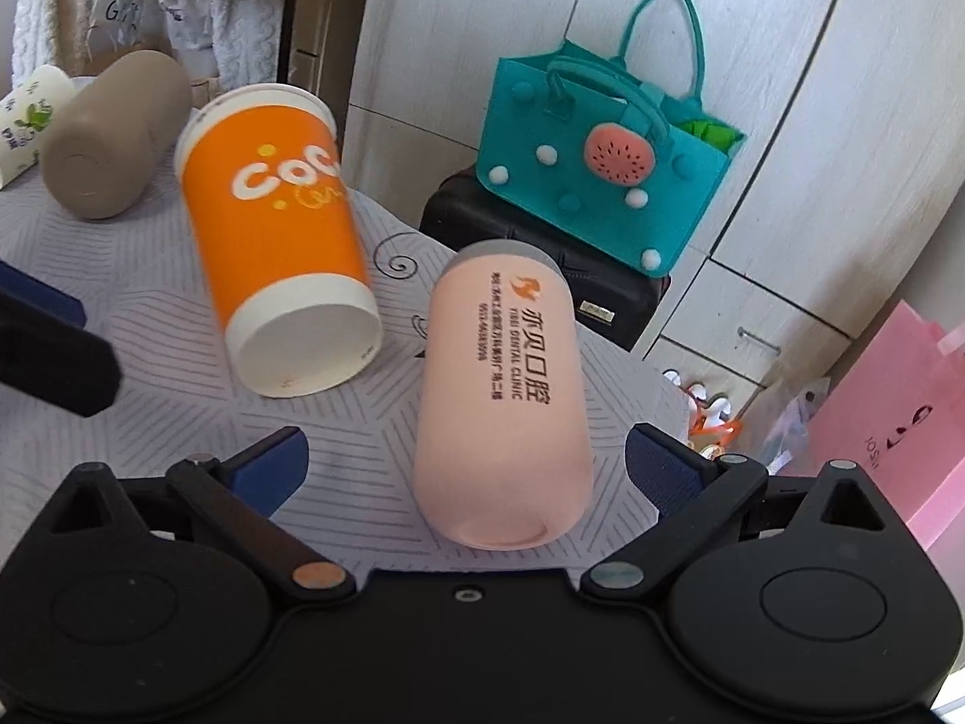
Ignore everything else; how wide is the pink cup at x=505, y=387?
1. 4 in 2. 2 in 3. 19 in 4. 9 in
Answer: 2
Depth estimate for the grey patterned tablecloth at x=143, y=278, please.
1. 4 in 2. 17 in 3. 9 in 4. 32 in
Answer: 3
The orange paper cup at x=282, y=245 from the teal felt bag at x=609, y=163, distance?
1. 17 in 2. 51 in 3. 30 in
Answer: 1
